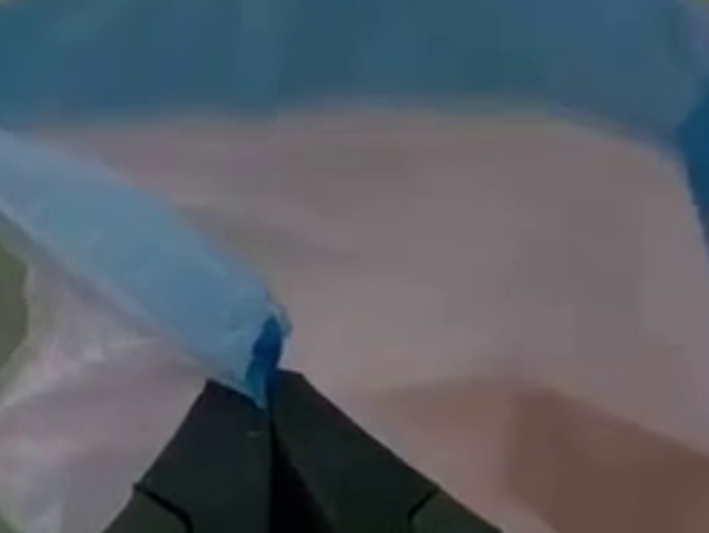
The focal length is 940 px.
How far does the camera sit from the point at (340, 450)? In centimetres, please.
8.5 cm
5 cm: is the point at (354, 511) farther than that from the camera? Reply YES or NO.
YES
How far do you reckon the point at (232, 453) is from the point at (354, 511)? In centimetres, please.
1.4 cm
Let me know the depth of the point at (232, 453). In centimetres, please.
8.2 cm
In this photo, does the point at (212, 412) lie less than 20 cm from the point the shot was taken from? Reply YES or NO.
YES
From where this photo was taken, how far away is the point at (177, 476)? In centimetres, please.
7.6 cm
